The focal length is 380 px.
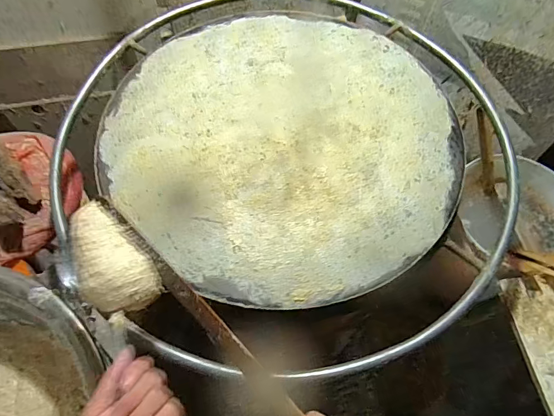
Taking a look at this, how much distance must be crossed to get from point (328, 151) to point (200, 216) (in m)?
0.24

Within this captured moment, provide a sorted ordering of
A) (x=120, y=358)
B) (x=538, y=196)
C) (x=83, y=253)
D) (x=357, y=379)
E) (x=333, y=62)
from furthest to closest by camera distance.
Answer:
(x=357, y=379), (x=538, y=196), (x=333, y=62), (x=83, y=253), (x=120, y=358)

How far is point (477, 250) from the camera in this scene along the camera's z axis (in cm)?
77.2

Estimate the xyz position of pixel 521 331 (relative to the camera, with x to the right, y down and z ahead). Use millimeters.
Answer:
(446, 225, 688)

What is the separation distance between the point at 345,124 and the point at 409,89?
161 mm

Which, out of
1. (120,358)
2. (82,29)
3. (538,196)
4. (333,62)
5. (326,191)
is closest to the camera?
(120,358)

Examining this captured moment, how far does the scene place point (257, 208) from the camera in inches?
23.96

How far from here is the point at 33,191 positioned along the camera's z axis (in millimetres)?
757

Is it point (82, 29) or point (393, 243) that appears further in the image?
point (82, 29)

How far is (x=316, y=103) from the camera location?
707 mm

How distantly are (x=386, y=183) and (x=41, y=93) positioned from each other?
39.81 inches

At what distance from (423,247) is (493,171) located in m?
0.43

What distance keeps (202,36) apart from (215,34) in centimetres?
2.7

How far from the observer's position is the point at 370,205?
611 mm

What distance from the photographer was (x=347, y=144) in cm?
66.4

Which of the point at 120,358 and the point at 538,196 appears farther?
the point at 538,196

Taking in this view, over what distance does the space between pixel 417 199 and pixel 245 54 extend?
0.44 metres

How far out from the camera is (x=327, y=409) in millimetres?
1141

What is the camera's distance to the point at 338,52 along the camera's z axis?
0.77 m

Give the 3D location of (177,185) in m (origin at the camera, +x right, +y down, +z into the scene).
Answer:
(-0.164, -0.037, 0.632)

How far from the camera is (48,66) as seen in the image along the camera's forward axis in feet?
3.44

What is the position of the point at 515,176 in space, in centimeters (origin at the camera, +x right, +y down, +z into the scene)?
(42.5, -5.7, 67.0)

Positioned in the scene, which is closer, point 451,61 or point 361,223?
point 361,223
